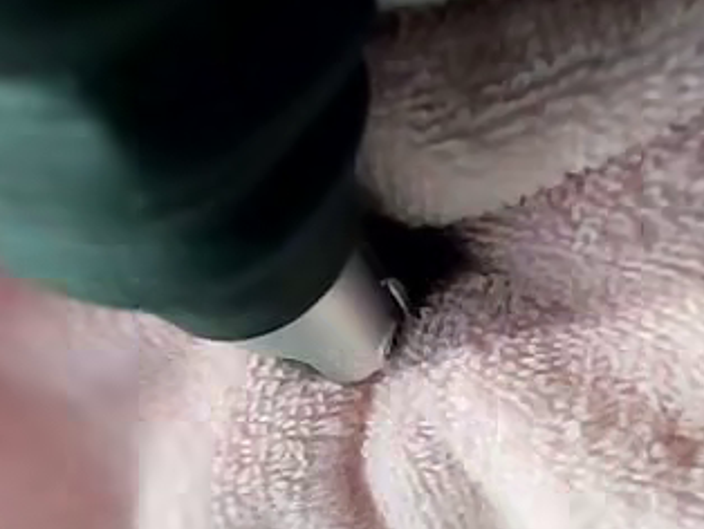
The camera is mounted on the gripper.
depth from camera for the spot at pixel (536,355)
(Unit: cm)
8.0 centimeters
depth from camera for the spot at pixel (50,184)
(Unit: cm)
7.5 centimeters
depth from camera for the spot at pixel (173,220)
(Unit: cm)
8.0 centimeters
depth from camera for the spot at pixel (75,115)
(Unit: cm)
6.8 centimeters
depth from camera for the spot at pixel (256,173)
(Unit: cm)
8.1 centimeters
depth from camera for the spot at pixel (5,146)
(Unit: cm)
7.3 centimeters
